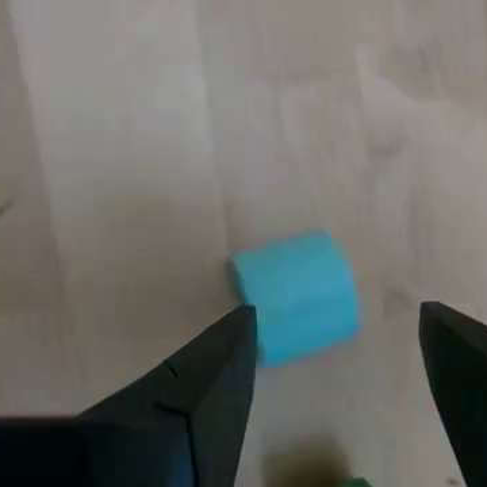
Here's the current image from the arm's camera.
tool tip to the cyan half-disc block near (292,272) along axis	2 cm.
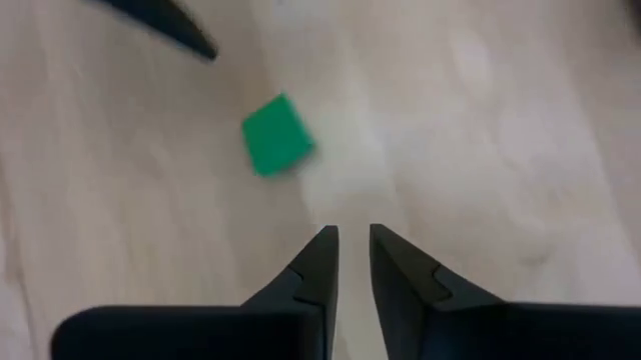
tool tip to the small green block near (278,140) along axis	6 cm.
